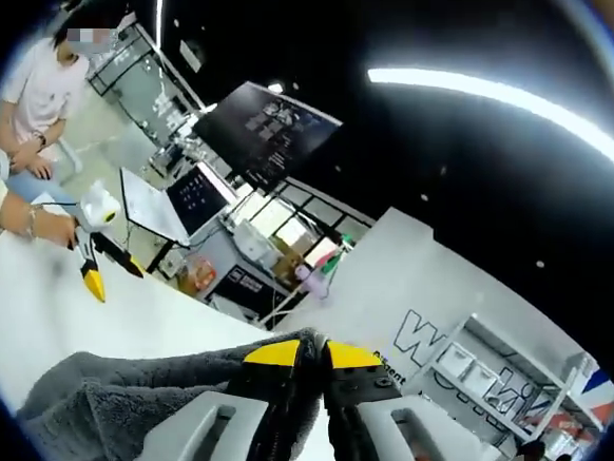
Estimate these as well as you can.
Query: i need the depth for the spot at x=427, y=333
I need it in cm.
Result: 207.0
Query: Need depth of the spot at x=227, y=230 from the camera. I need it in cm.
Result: 267.9
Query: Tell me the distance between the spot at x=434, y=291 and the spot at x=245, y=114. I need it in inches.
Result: 103.7
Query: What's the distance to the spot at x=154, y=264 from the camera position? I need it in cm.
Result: 78.3
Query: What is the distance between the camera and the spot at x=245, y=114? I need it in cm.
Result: 78.1
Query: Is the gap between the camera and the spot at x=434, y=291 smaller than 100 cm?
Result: No.
